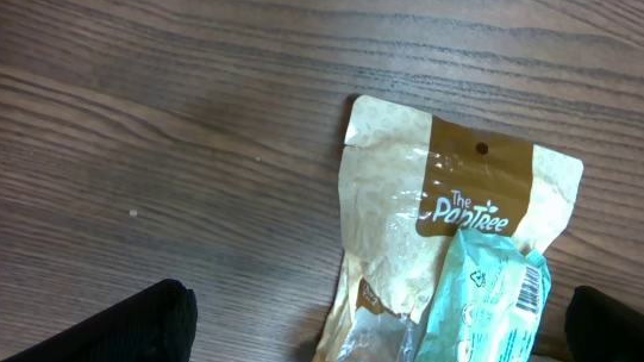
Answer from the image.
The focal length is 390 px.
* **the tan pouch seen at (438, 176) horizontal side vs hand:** Right
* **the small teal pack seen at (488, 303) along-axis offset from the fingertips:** 8 cm
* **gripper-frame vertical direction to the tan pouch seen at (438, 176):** Down
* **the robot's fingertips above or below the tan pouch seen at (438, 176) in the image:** Below
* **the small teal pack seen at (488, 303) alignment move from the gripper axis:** Right: 6 cm and down: 8 cm
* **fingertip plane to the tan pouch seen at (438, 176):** 11 cm
